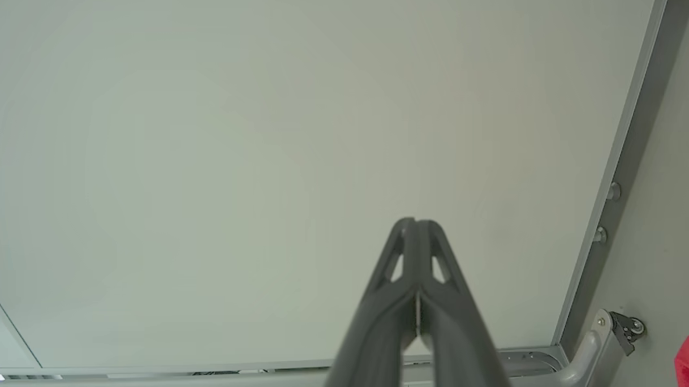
Estimate the true distance between the spot at pixel 389,96 and the spot at pixel 311,277.
1: 20 cm
2: 74 cm
3: 10 cm
4: 39 cm
4: 39 cm

Taking depth into account, what's the distance between the spot at pixel 465,9 and the spot at pixel 271,22?
1: 28 cm
2: 49 cm
3: 86 cm
1: 28 cm

Distance between the spot at pixel 282,230 and the spot at pixel 285,66 please
1: 15 cm
2: 29 cm
3: 57 cm
2: 29 cm

Guess how far the spot at pixel 389,96 is from the lens.
1: 63 cm
2: 41 cm
3: 96 cm
4: 146 cm
1: 63 cm

Give me the range from the camera to the spot at pixel 285,66.
1: 32 cm
2: 61 cm
2: 61 cm

Looking at this photo, what's the depth of the spot at pixel 282,230?
1: 122 cm
2: 75 cm
3: 199 cm
2: 75 cm

How much larger is the depth of the spot at pixel 533,368 than that of the spot at pixel 465,9?
1: 30 cm
2: 15 cm
1: 30 cm

How far from the camera would you say the spot at pixel 311,277 is?
1: 80 cm
2: 171 cm
1: 80 cm

